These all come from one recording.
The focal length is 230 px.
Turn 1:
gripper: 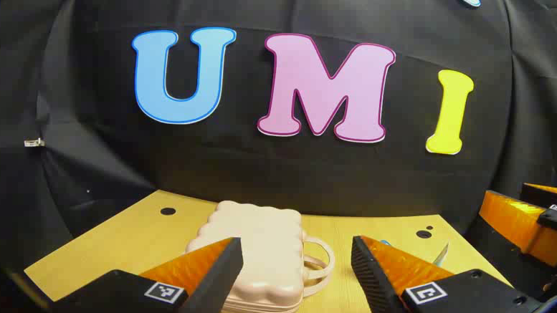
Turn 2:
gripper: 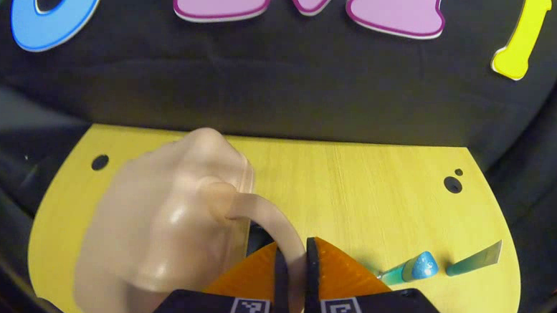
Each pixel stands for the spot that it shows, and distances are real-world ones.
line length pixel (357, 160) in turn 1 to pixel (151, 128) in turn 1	643 mm
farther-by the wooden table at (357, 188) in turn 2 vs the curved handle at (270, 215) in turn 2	297 mm
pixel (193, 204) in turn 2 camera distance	150 mm
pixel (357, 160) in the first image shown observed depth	632 mm
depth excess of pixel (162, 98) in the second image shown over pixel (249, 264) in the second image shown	252 mm
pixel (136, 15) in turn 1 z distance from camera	501 mm
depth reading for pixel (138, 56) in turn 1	551 mm
